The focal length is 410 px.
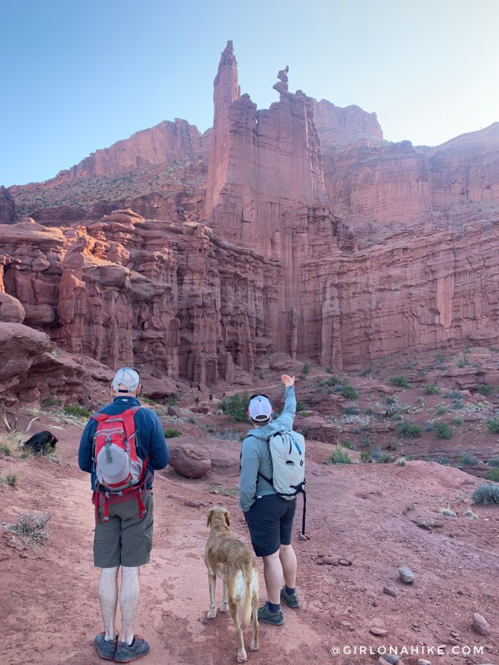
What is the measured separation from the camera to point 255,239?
147 feet

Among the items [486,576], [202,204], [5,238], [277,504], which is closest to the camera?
[277,504]

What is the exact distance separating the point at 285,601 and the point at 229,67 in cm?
6213

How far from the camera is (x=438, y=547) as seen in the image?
18.4ft

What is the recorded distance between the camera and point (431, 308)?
127 ft

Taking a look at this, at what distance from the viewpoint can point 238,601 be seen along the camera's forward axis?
112 inches

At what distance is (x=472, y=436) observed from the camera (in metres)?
17.4

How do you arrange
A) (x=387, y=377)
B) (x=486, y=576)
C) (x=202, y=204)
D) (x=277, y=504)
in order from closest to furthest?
1. (x=277, y=504)
2. (x=486, y=576)
3. (x=387, y=377)
4. (x=202, y=204)

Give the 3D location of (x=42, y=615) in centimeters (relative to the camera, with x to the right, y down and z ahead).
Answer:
(-153, 210, 307)

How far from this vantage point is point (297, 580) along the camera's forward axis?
167 inches

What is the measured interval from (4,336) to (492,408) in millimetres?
20976

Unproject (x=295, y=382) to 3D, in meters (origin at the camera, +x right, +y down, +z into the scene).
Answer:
(3.46, 3.75, 30.91)

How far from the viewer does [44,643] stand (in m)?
2.78

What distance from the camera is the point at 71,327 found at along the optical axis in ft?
80.5

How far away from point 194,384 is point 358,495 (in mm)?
24955

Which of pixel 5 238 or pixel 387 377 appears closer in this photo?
pixel 5 238

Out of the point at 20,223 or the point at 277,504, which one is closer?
the point at 277,504

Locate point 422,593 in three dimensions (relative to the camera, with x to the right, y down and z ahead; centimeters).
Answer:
(171, 259, 411)

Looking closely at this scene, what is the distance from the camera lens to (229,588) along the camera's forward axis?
292 cm

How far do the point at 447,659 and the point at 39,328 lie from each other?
2494cm

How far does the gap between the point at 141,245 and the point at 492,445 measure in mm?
26811

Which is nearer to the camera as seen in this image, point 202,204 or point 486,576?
point 486,576

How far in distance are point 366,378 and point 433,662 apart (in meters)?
32.6
